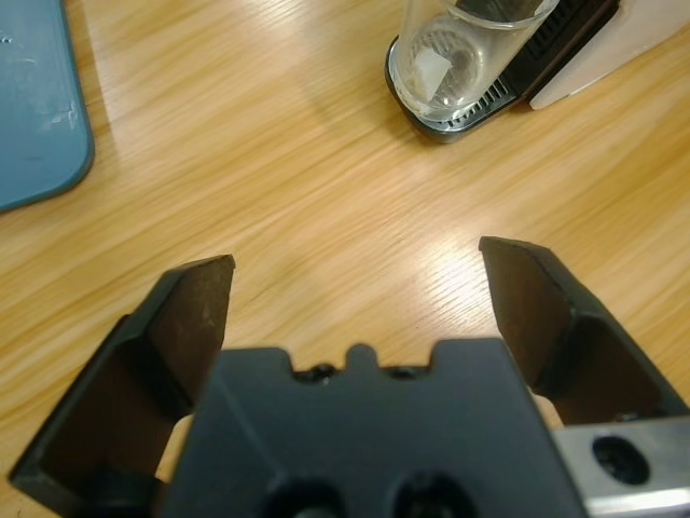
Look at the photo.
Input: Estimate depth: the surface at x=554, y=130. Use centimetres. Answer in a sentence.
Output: The surface at x=554, y=130 is at a depth of 26.2 centimetres.
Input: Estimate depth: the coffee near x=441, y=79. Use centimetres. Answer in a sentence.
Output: The coffee near x=441, y=79 is at a depth of 18.7 centimetres.
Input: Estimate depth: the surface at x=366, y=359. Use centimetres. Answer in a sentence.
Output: The surface at x=366, y=359 is at a depth of 5.9 centimetres.
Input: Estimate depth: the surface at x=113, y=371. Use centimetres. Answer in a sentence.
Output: The surface at x=113, y=371 is at a depth of 7.0 centimetres.
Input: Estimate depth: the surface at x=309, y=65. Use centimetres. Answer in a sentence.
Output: The surface at x=309, y=65 is at a depth of 24.8 centimetres.
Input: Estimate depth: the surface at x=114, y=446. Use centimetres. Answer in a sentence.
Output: The surface at x=114, y=446 is at a depth of 6.9 centimetres.
